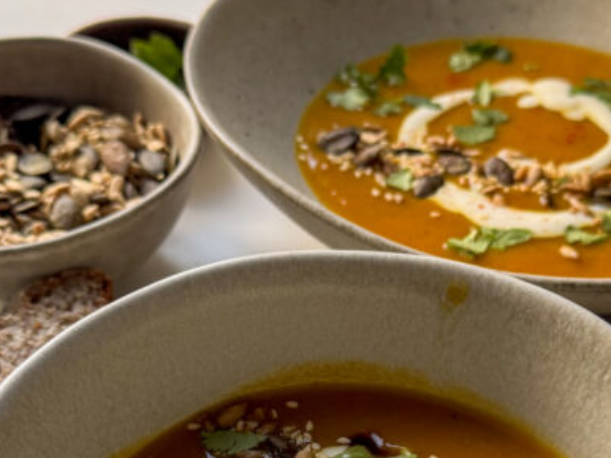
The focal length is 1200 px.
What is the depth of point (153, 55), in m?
0.437
